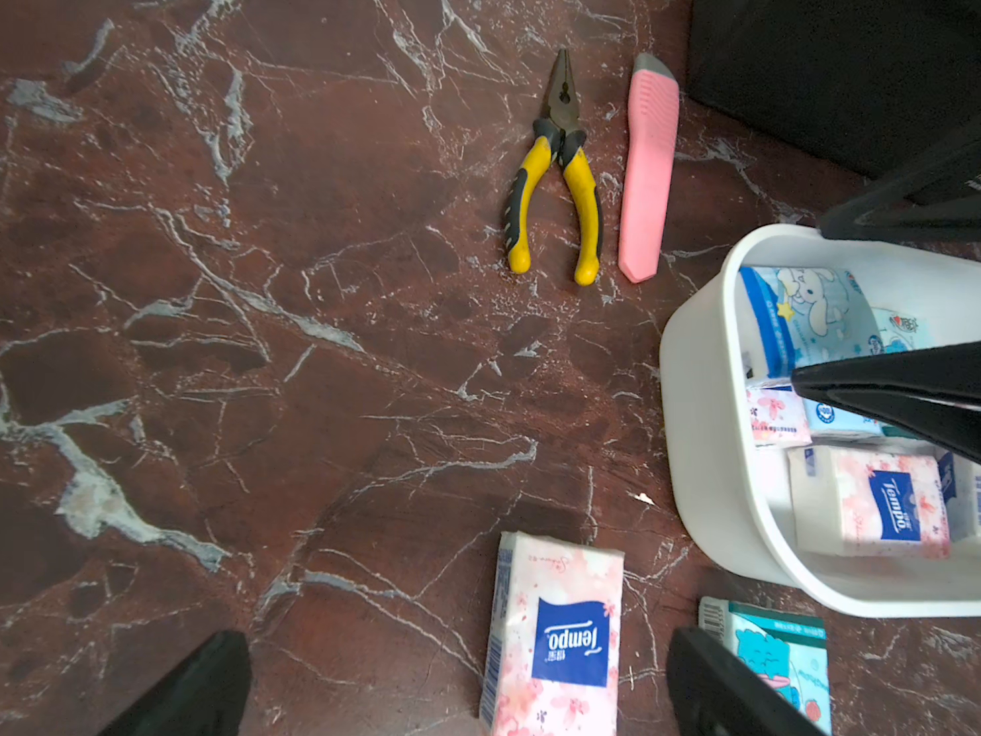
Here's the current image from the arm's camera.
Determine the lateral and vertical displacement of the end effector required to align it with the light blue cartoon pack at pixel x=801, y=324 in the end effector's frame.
16.2 centimetres right, then 2.1 centimetres up

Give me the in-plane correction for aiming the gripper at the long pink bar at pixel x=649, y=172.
11.9 centimetres right, then 7.9 centimetres up

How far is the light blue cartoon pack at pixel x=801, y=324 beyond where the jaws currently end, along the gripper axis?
13.8 centimetres

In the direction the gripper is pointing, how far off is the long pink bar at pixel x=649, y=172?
24.3 centimetres

